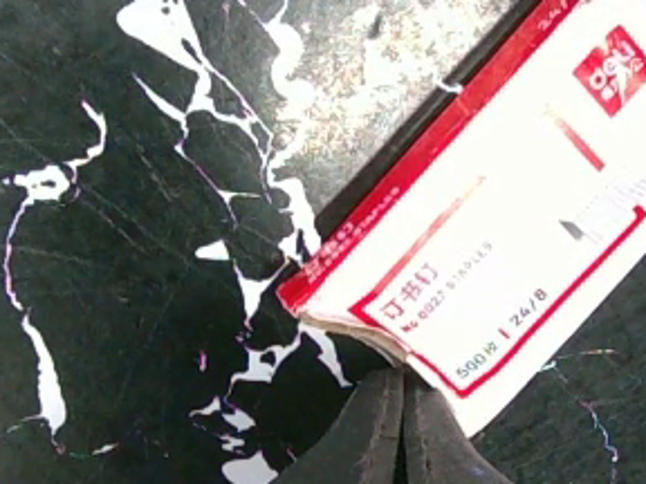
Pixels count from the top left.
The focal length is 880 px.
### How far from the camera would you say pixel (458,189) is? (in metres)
0.128

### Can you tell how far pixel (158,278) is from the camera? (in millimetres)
135

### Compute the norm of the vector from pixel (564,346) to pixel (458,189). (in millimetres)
45

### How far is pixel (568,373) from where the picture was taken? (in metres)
0.157

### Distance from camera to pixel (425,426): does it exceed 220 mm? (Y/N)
N

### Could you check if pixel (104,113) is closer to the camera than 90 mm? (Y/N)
N

